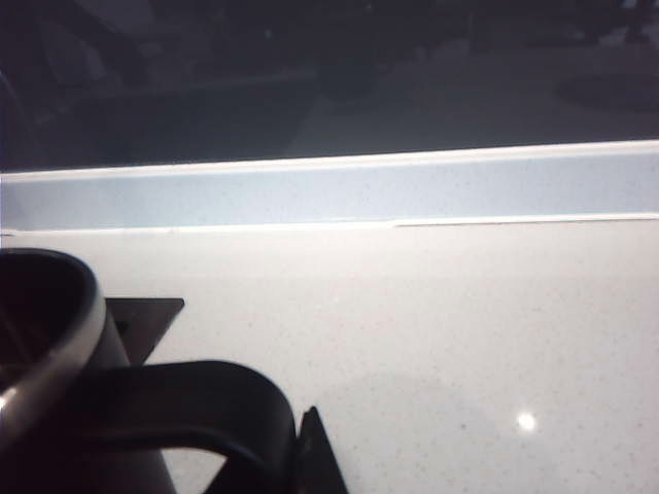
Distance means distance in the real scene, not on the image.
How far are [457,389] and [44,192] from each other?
392 millimetres

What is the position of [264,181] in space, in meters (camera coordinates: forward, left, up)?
(0.387, 0.059, 0.053)

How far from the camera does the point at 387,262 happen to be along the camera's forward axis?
13.36 inches

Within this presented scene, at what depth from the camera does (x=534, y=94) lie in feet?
1.147

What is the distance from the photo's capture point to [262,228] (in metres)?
0.405

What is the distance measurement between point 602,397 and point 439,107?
23.4cm

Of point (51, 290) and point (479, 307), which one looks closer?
point (51, 290)

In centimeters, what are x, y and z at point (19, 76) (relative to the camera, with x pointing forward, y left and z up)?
(39.0, 26.3, 14.1)

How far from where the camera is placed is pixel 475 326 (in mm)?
268

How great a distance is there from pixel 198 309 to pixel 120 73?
20.9 centimetres

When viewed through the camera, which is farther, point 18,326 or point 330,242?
point 330,242

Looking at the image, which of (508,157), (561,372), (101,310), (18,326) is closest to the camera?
(101,310)

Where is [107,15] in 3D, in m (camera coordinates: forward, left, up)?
(0.358, 0.173, 0.175)

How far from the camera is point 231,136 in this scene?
394 mm

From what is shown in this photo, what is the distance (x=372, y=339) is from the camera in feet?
0.882

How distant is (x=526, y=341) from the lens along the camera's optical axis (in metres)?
0.254

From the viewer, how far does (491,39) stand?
335mm

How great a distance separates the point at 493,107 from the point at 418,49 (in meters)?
0.072

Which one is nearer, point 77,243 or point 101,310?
point 101,310

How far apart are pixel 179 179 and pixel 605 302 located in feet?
1.072

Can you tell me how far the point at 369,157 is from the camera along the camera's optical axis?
378mm

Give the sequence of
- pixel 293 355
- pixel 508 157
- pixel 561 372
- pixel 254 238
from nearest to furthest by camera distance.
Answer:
pixel 561 372 → pixel 293 355 → pixel 508 157 → pixel 254 238

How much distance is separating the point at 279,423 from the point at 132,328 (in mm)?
253
